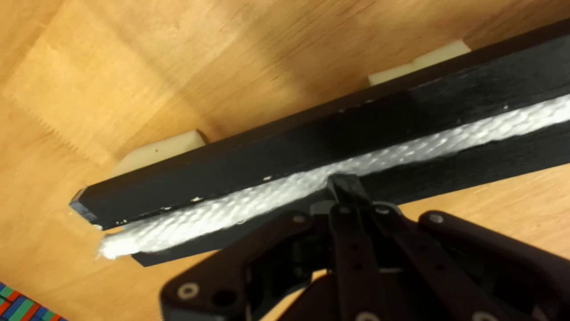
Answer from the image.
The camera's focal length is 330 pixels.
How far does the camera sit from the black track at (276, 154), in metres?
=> 0.16 m
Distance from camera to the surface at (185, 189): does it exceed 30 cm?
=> No
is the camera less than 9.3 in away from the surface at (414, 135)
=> Yes
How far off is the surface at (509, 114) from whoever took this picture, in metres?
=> 0.14 m
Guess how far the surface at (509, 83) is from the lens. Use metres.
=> 0.13 m
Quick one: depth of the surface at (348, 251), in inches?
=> 4 in
